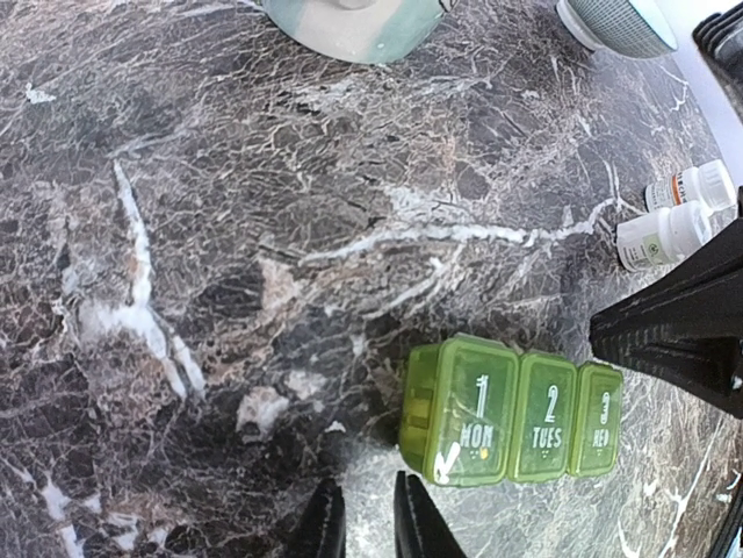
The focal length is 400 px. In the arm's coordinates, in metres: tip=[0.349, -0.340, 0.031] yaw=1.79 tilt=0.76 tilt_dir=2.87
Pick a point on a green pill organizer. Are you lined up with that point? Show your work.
Green pill organizer: at (491, 413)
Going straight down, the gripper lands at: (371, 492)
Offset right in the image ≈ 0.033 m
Offset up in the image ≈ 0.019 m
Image right, in the arm's axes = (cos(yaw), sin(yaw)) = (cos(1.79), sin(1.79)) = (-0.217, 0.976)
Image up, in the arm's axes = (-sin(yaw), cos(yaw)) = (-0.976, -0.217)
Move = offset right * image right + offset up * image up = 0.033 * (-0.217, 0.976) + 0.019 * (-0.976, -0.217) = (-0.026, 0.028) m
New position = tip + move = (0.349, -0.340) + (-0.026, 0.028) = (0.323, -0.312) m
Distance to move = sqrt((-0.026)^2 + 0.028^2) = 0.038 m
Lined up (within 0.02 m)? 0.038 >= 0.02, so no
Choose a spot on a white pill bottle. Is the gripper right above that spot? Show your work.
White pill bottle: at (700, 188)
Going straight down, the gripper lands at: (371, 492)
Offset right in the image ≈ 0.206 m
Offset up in the image ≈ 0.121 m
Image right, in the arm's axes = (cos(yaw), sin(yaw)) = (cos(1.79), sin(1.79)) = (-0.217, 0.976)
Image up, in the arm's axes = (-sin(yaw), cos(yaw)) = (-0.976, -0.217)
Move = offset right * image right + offset up * image up = 0.206 * (-0.217, 0.976) + 0.121 * (-0.976, -0.217) = (-0.163, 0.175) m
New position = tip + move = (0.349, -0.340) + (-0.163, 0.175) = (0.186, -0.165) m
Distance to move = sqrt((-0.163)^2 + 0.175^2) = 0.239 m
Lined up (within 0.02 m)? 0.239 >= 0.02, so no
